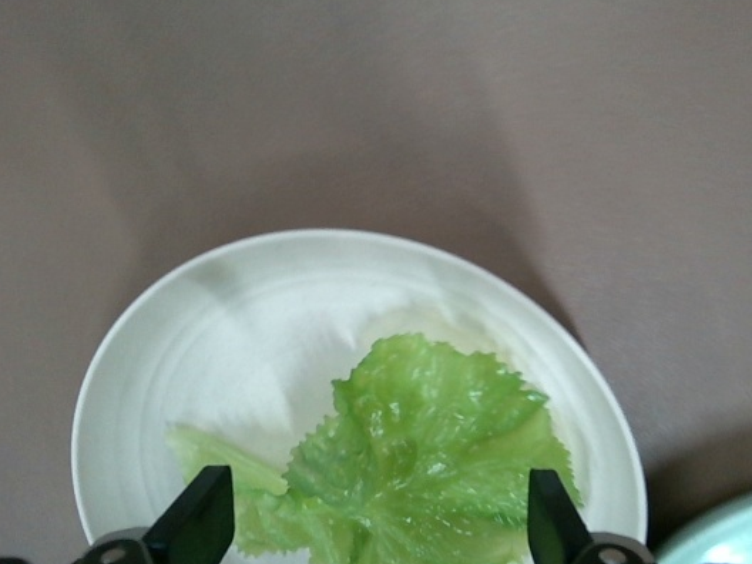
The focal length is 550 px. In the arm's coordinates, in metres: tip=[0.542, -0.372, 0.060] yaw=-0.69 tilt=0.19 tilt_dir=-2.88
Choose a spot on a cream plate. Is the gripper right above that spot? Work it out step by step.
Cream plate: at (241, 333)
Where the gripper would land: (401, 430)
Offset right in the picture ≈ -0.065 m
Offset up in the picture ≈ 0.033 m
Picture right, in the arm's axes = (cos(yaw), sin(yaw)) = (cos(-0.69), sin(-0.69)) = (0.771, -0.637)
Picture up, in the arm's axes = (-sin(yaw), cos(yaw)) = (0.637, 0.771)
Move = offset right × picture right + offset up × picture up = -0.065 × (0.771, -0.637) + 0.033 × (0.637, 0.771) = (-0.029, 0.067) m
Goal = tip + move = (0.542, -0.372) + (-0.029, 0.067) = (0.513, -0.305) m
Length of the move = √((-0.029)² + 0.067²) = 0.073 m
Lined up (within 0.02 m)? 0.073 ≥ 0.02, so no
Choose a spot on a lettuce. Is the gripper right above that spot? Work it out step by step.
Lettuce: at (418, 482)
Where the gripper would land: (401, 430)
Offset right in the picture ≈ 0.006 m
Offset up in the picture ≈ -0.024 m
Picture right, in the arm's axes = (cos(yaw), sin(yaw)) = (cos(-0.69), sin(-0.69)) = (0.771, -0.637)
Picture up, in the arm's axes = (-sin(yaw), cos(yaw)) = (0.637, 0.771)
Move = offset right × picture right + offset up × picture up = 0.006 × (0.771, -0.637) + (-0.024) × (0.637, 0.771) = (-0.011, -0.022) m
Goal = tip + move = (0.542, -0.372) + (-0.011, -0.022) = (0.531, -0.394) m
Length of the move = √((-0.011)² + (-0.022)²) = 0.025 m
Lined up (within 0.02 m)? 0.025 ≥ 0.02, so no
